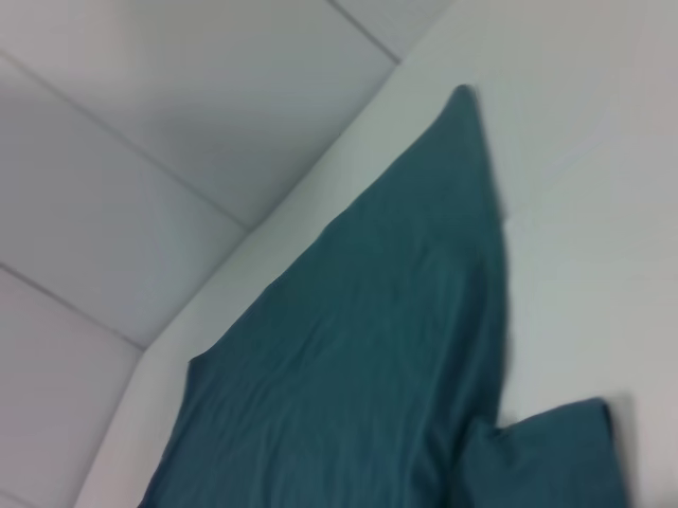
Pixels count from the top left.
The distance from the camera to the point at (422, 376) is 406 mm.
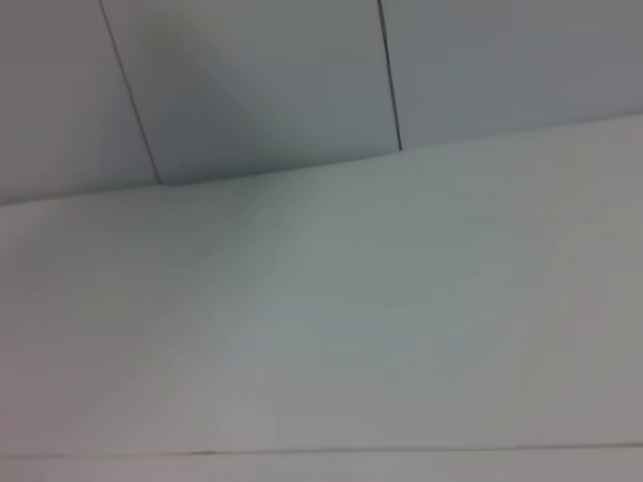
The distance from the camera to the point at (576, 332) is 411 mm.
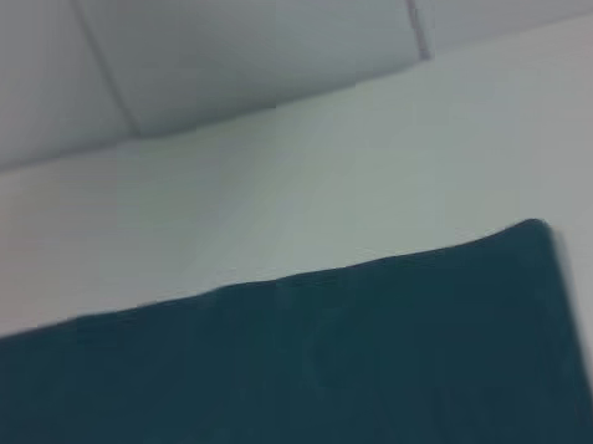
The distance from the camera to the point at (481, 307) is 431 mm.
